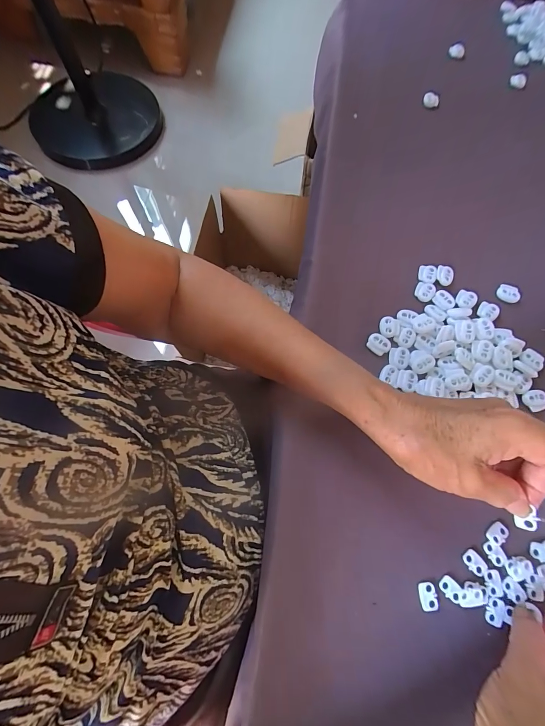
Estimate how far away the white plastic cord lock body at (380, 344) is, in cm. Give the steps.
Endpoints: (368, 337), (388, 351)
Real span ~ 2.4 cm
Apparent span = sqrt((388 - 368)**2 + (351 - 337)**2) = 24 px
Focal length ~ 320 px
Depth = focal length * real span / apparent span = 320 * 2.4 / 24 = 32.0 cm
